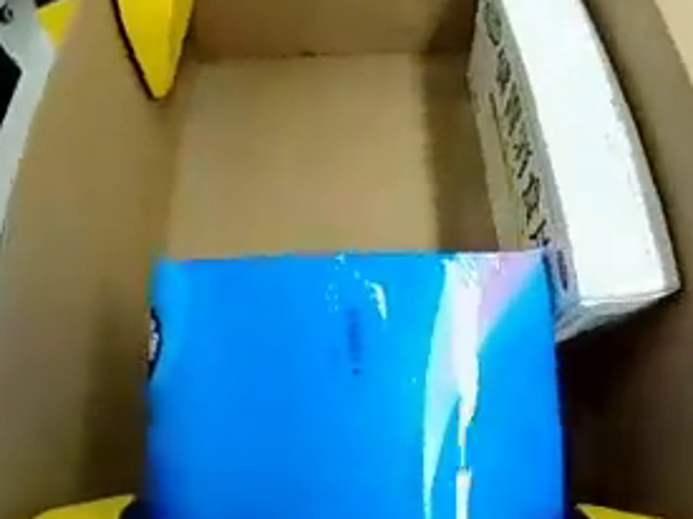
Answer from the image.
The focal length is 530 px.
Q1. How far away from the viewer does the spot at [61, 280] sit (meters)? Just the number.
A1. 0.115

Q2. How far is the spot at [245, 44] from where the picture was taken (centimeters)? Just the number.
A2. 20.1

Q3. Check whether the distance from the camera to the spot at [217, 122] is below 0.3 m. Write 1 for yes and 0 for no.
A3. 1

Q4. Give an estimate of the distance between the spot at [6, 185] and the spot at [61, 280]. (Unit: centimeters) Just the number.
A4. 12.9

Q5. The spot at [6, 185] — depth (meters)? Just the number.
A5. 0.204

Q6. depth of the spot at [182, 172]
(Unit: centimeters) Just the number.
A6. 19.2

